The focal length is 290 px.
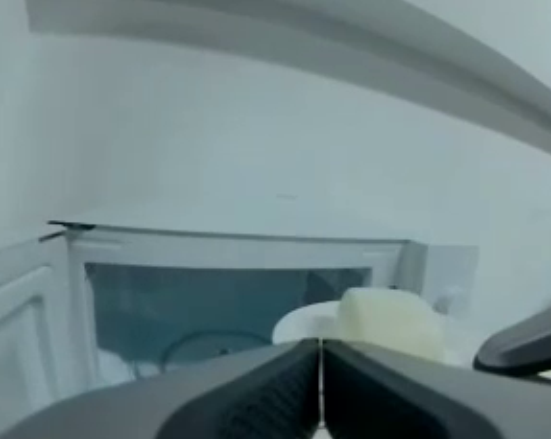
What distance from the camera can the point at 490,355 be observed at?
0.13 metres

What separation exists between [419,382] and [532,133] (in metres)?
1.27

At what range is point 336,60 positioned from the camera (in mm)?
603

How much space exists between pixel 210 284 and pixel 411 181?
1.781 ft

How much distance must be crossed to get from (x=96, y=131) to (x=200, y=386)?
1.886 feet

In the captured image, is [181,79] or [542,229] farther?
[542,229]

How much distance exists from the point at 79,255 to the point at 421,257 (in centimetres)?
32.4

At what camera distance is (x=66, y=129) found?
0.49 meters

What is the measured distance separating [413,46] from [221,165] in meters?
0.59

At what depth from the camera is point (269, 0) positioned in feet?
1.80

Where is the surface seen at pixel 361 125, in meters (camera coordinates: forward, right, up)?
(0.636, 0.200, 0.222)

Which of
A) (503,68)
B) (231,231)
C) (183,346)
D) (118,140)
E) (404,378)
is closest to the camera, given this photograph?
(404,378)

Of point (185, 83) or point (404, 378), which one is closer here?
point (404, 378)

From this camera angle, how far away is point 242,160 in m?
0.58

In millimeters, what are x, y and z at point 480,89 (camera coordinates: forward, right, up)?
(728, 648, 421)

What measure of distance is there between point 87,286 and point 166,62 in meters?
0.47

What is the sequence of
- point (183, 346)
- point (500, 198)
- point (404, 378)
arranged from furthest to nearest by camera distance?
point (500, 198)
point (183, 346)
point (404, 378)

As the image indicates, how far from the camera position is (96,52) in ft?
1.59

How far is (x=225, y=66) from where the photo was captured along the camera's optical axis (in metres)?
0.55

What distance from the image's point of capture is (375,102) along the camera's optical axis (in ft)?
2.10

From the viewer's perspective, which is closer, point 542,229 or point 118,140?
point 118,140

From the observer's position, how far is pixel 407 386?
6.8 cm

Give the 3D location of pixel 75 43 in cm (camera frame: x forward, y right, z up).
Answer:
(47.1, -40.5, 33.4)
